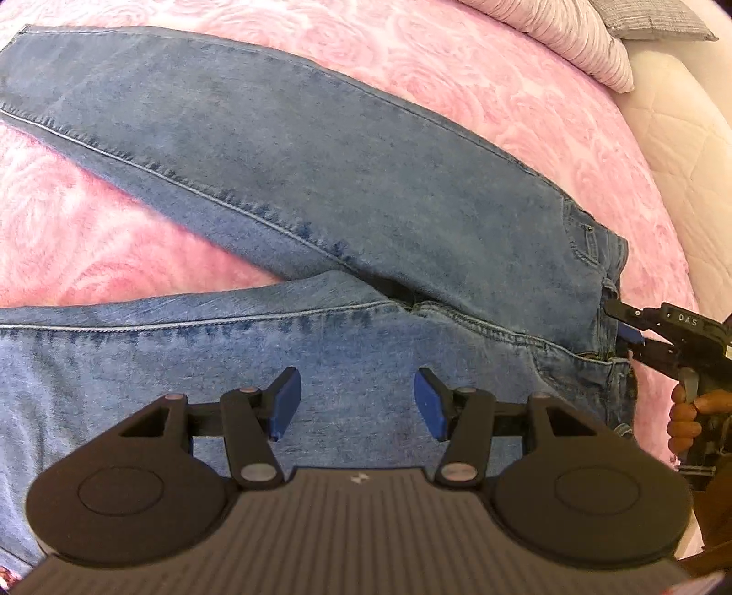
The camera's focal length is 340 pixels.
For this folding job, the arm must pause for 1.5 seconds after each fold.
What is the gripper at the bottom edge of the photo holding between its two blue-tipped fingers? Nothing; it is open
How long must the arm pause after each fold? 1.5 seconds
how far away is the point at (441,407) from the camera in this shot
No need to be exact. About 102 millimetres from the camera.
how far apart the point at (142,145) and the pink fleece blanket at (114,229)
No need to be exact. That's roughly 66 millimetres.
Please report the distance between the lens and the pink fleece blanket at (114,229). No need to be exact. The depth is 177 millimetres.
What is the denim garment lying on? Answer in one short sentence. The denim garment is lying on a pink patterned blanket.
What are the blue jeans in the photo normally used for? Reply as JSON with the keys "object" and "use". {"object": "blue jeans", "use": "worn as clothing on the legs"}
Relative to the point at (97,312), how far back does the point at (142,145) sit? No need to be exact. Close to 39 millimetres.
